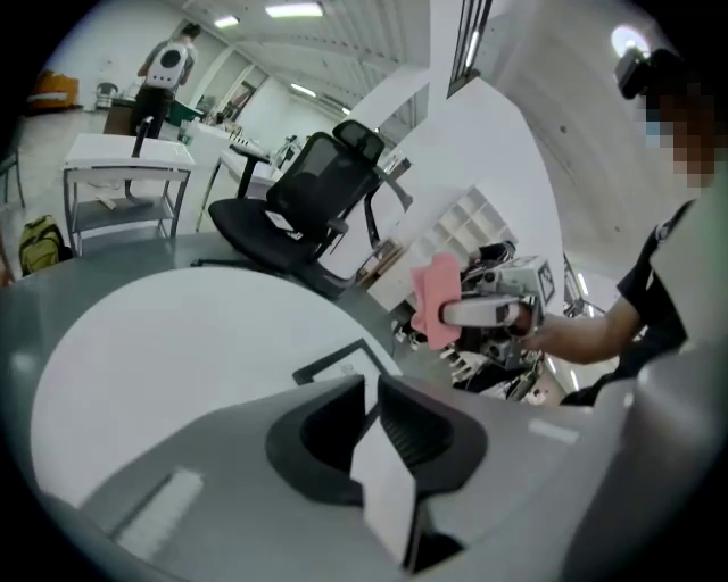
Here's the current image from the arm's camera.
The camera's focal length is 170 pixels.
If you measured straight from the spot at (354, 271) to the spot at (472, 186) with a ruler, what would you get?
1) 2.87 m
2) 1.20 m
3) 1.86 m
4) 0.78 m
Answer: 3)
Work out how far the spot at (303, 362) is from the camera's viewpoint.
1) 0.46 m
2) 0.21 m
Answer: 2)
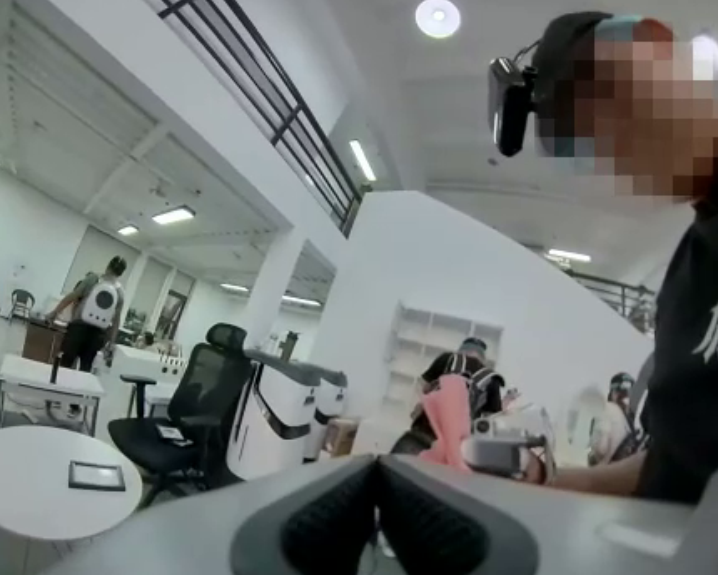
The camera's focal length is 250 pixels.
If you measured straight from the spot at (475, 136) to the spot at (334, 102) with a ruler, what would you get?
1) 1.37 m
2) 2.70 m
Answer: 2)
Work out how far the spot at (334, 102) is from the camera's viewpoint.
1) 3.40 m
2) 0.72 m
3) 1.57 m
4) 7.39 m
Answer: 1)
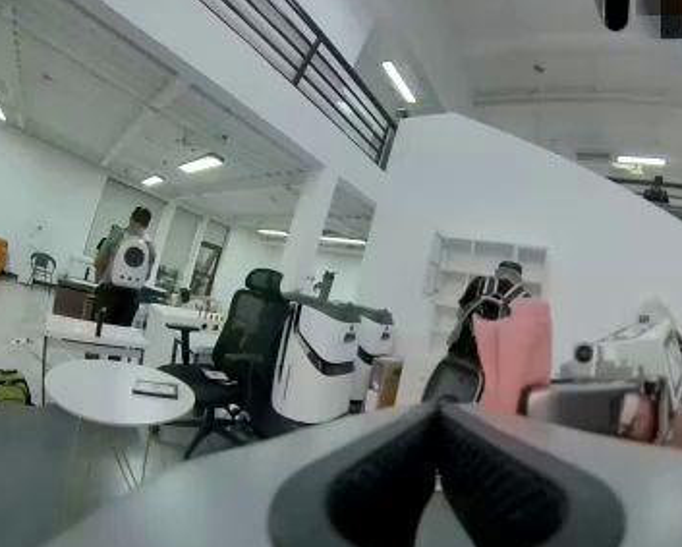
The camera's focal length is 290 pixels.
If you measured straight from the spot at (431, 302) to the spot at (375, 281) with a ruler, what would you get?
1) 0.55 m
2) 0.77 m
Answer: 2)
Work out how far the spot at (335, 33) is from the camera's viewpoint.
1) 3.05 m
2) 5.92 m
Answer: 1)
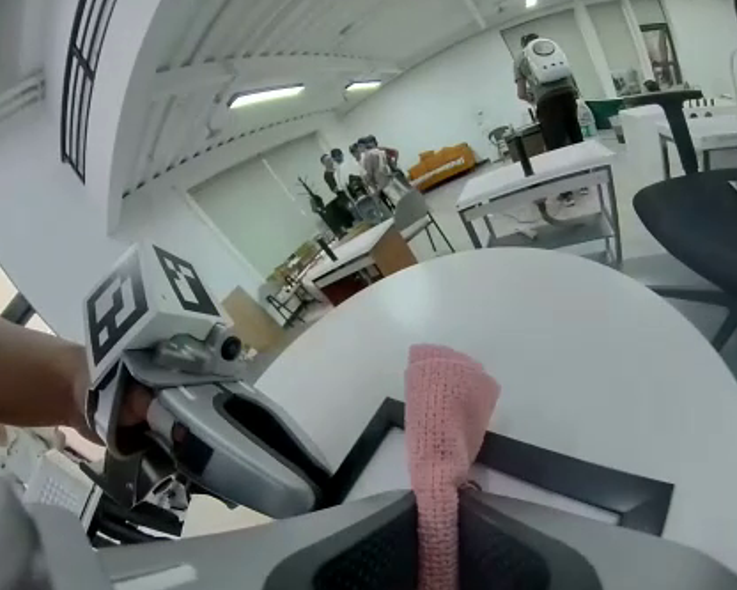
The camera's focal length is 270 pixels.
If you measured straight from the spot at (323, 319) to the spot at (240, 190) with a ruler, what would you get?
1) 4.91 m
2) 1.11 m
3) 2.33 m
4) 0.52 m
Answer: 1)
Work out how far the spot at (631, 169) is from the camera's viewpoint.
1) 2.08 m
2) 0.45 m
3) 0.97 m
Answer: 1)
